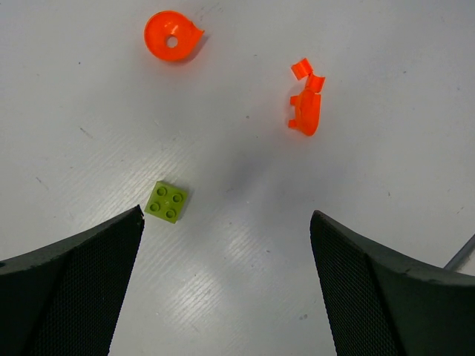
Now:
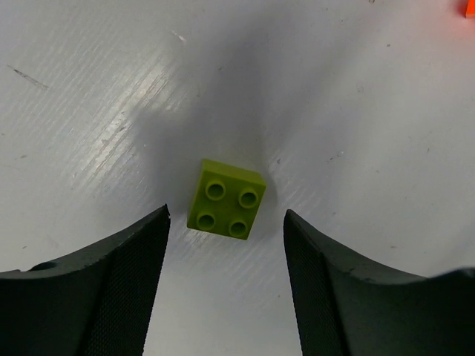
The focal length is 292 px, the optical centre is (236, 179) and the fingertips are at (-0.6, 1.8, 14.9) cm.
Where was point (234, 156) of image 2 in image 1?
[175, 181]
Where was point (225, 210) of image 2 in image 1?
[164, 202]
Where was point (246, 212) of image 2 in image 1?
[175, 205]
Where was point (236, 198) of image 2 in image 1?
[170, 197]
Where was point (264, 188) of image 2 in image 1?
[186, 196]
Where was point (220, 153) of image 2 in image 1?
[168, 178]
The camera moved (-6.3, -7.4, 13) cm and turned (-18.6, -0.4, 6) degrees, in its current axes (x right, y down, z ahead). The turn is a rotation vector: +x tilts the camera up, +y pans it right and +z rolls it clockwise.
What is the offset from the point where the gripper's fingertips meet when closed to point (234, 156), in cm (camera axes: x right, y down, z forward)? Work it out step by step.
Match in image 1: (175, 181)
Lens distortion: small
With the camera's turn undone = (175, 181) rotated by (18.6, 0.4, -6) degrees = (170, 90)
Shift in y = 90 − 156 = -66 px
Pixels from centre = 90 − 179 = -89 px
Depth = (focal length × move down − pixels from centre × move ahead) / shift = (292 × (-7.4) − (-89) × 13) / (-66) = (-2160.8 − (-1157)) / (-66) = -1003.8 / (-66) = 15.2 cm
Right of the camera = (x − centre x) × depth / focal length = (234 − 236) × 15.2 / 292 = -0.1 cm
Down from the camera = (y − centre y) × depth / focal length = (156 − 179) × 15.2 / 292 = -1.2 cm
Offset = (right, down, depth) − fingertips = (-0.1, -1.2, 15.2) − (-0.6, 1.8, 14.9) = (0.5, -3.0, 0.3) cm
Is that point where the fingertips would close? no
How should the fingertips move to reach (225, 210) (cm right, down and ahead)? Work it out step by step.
Match in image 1: (164, 202)
Lens distortion: small
With the camera's turn undone = (164, 202) rotated by (18.6, 0.4, -6) degrees = (162, 114)
Shift in y = 114 − 210 = -96 px
Pixels from centre = 114 − 179 = -65 px
Depth = (focal length × move down − pixels from centre × move ahead) / shift = (292 × (-7.4) − (-65) × 13) / (-96) = (-2160.8 − (-845)) / (-96) = -1315.8 / (-96) = 13.7 cm
Right of the camera = (x − centre x) × depth / focal length = (225 − 236) × 13.7 / 292 = -0.5 cm
Down from the camera = (y − centre y) × depth / focal length = (210 − 179) × 13.7 / 292 = 1.5 cm
Offset = (right, down, depth) − fingertips = (-0.5, 1.5, 13.7) − (-0.6, 1.8, 14.9) = (0.1, -0.3, -1.2) cm
Is that point where the fingertips would close? maybe
